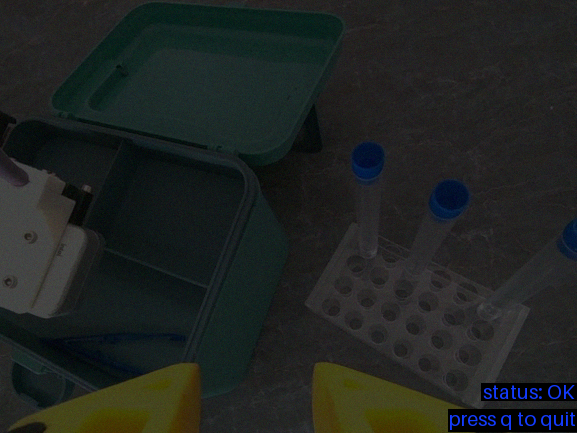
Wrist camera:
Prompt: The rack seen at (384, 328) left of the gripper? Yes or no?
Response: No

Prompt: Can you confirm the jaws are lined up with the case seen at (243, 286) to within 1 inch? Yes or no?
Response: No

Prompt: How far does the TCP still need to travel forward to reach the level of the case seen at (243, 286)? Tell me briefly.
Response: It's 5.8 inches.

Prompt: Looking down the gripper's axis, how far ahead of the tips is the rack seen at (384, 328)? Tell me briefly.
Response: Something like 6.9 inches.

